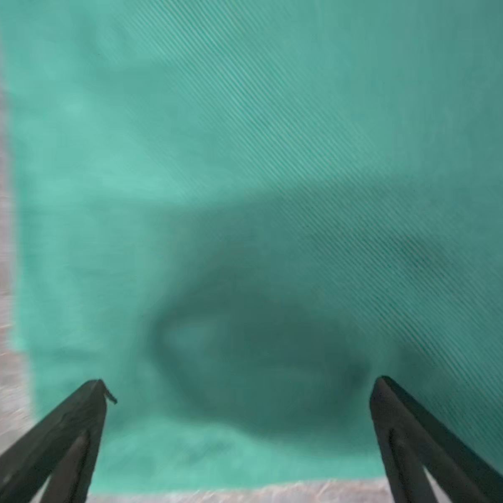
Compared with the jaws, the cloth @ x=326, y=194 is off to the right.
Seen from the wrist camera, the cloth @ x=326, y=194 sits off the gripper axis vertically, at 2.2 in up.
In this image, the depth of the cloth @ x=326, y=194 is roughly 4.1 in.
